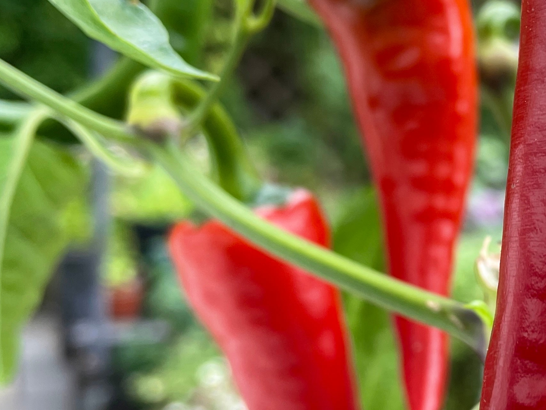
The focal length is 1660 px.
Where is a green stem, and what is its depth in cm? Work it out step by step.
Position in the image: (320, 255)
Opposite edges: (143, 145), (485, 343)
Span in pixels = √((485 − 143)² + (343 − 145)²) = 395 px
True span ≈ 6.7 cm
Distance = focal length × true span / span in pixels = 1660 × 6.7 / 395 = 28.2 cm
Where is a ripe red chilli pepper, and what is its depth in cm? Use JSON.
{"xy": [404, 92], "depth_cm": 32.4}
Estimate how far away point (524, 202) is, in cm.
22.8
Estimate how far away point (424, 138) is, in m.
0.33
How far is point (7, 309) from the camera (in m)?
0.37
